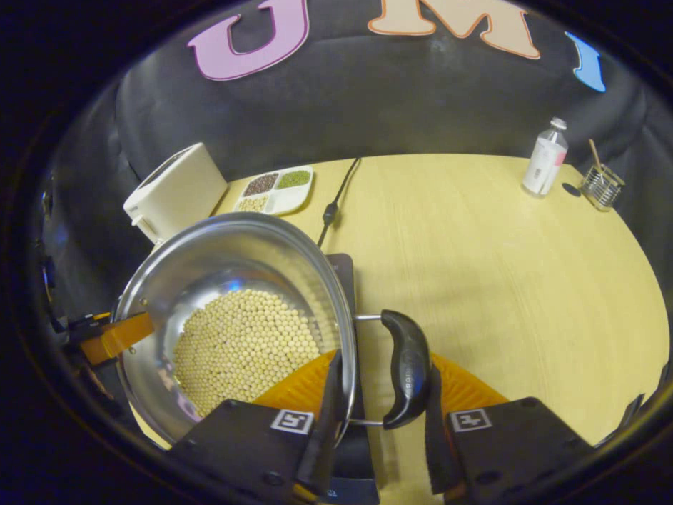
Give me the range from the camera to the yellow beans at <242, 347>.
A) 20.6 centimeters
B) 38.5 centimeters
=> A) 20.6 centimeters
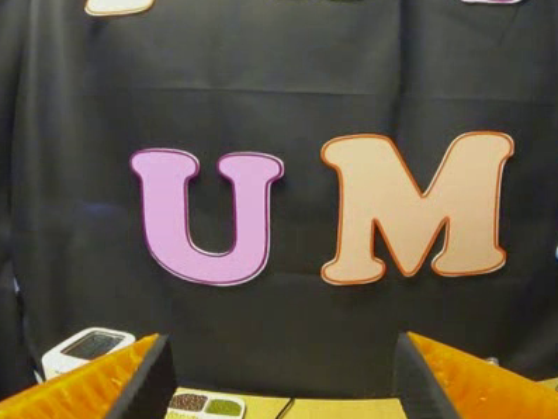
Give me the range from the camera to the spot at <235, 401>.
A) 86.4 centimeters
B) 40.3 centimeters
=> A) 86.4 centimeters
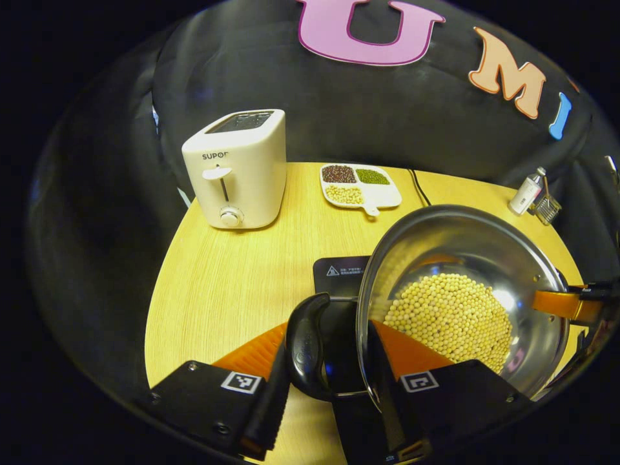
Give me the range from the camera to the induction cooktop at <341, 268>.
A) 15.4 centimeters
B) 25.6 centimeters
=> B) 25.6 centimeters
